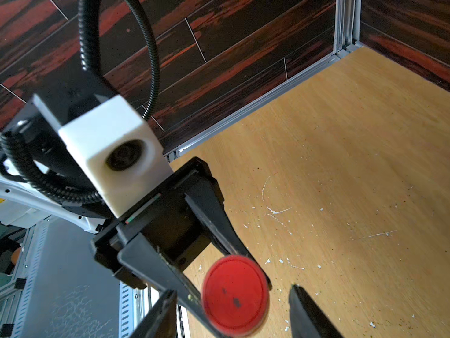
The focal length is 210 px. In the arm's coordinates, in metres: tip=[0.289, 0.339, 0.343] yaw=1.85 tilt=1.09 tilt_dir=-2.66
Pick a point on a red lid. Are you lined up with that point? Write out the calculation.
Red lid: pixel (235, 291)
Where the gripper would land if it went straight down: (232, 300)
Gap right in the picture ~ 0.001 m
Gap up in the picture ~ 0.003 m
Picture right, in the arm's axes = (cos(yaw), sin(yaw)) = (cos(1.85), sin(1.85)) = (-0.276, 0.961)
Picture up, in the arm's axes = (-sin(yaw), cos(yaw)) = (-0.961, -0.276)
Move = gap right * picture right + gap up * picture up = 0.001 * (-0.276, 0.961) + 0.003 * (-0.961, -0.276) = (-0.003, 0.000) m
Goal = tip + move = (0.289, 0.339) + (-0.003, 0.000) = (0.286, 0.339) m
Distance to move = sqrt((-0.003)**2 + 0.000**2) = 0.003 m
Lined up (within 0.02 m)? 0.003 < 0.02, so yes
